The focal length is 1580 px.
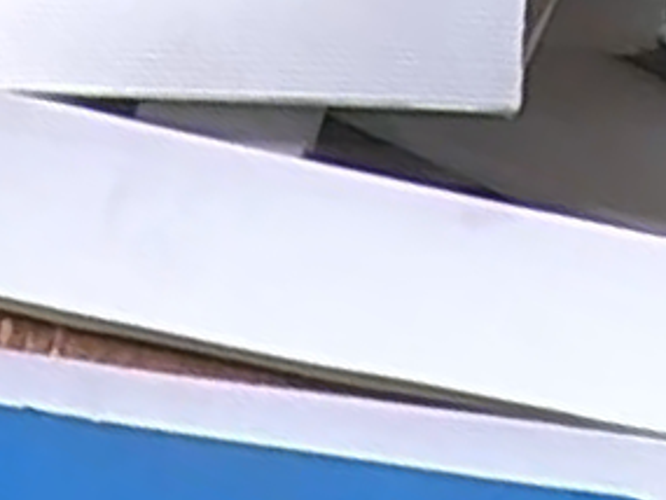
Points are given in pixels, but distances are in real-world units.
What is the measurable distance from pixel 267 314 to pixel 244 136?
7.3cm

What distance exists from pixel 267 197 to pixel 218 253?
0.03 metres

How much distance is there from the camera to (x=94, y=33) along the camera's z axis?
58.3 centimetres

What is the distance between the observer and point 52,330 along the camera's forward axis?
537mm

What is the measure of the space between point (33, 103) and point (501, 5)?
0.553 feet

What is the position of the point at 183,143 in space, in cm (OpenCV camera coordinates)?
(-5.2, -3.7, 55.4)

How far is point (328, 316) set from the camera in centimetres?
53.4

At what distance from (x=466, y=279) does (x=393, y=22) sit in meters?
0.10

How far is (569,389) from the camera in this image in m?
0.52

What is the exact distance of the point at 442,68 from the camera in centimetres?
55.6

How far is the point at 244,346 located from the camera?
0.53 m

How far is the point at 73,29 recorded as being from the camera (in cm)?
58.3

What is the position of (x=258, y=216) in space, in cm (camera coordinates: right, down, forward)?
(-2.6, -1.2, 54.3)

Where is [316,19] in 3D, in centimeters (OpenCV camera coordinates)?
(-0.6, -8.3, 56.6)

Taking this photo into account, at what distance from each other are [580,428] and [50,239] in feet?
0.61

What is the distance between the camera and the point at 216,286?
53.5 centimetres

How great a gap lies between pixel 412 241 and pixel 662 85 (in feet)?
0.49

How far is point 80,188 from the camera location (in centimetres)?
54.1
